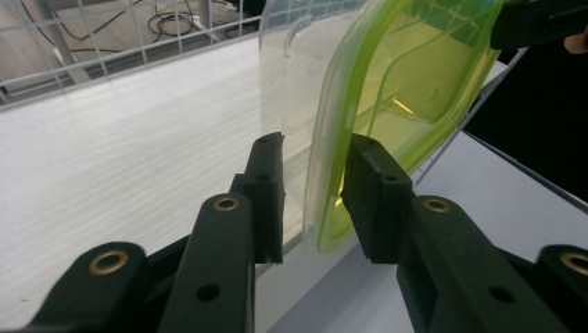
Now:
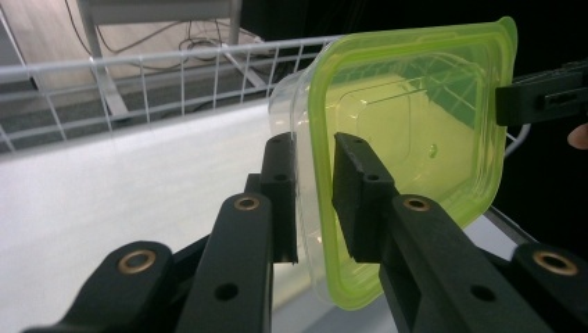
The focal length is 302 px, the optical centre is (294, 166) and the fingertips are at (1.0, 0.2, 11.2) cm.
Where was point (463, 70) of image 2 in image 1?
out of view
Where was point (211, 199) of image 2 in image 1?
[190, 145]
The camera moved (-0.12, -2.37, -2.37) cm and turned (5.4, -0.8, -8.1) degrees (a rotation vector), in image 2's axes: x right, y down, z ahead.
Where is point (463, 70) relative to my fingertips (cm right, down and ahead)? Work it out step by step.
Same point in image 1: out of view, so can't triangulate
Depth by eye ≈ 18.0 cm
Right of the camera = (x - centre x) · depth / focal length = (463 - 294) · 18.0 / 302 = 10.1 cm
Down from the camera = (y - centre y) · depth / focal length = (70 - 166) · 18.0 / 302 = -5.7 cm
Offset = (right, down, depth) - fingertips = (10.1, -5.7, 18.0) - (1.0, 0.2, 11.2) = (9.1, -5.9, 6.8) cm
Between the fingers? no
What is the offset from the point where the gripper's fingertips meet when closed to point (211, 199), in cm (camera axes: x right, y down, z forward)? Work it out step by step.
Same point in image 1: (190, 145)
Lens distortion: small
Without the rotation = (190, 145) rotated by (-5.4, 0.8, 8.1) degrees = (197, 159)
Parallax in y = 159 - 199 = -40 px
Pixels from centre = 159 - 166 = -7 px
Depth = (focal length · move down - pixels from centre · move ahead) / parallax = (302 · (-2.37) - (-7) · (-2.37)) / (-40) = (-715.74 - 16.59) / (-40) = -732.33 / (-40) = 18.3 cm
Right of the camera = (x - centre x) · depth / focal length = (211 - 294) · 18.3 / 302 = -5.0 cm
Down from the camera = (y - centre y) · depth / focal length = (199 - 166) · 18.3 / 302 = 2.0 cm
Offset = (right, down, depth) - fingertips = (-5.0, 2.0, 18.3) - (1.0, 0.2, 11.2) = (-6.0, 1.8, 7.1) cm
Between the fingers? no
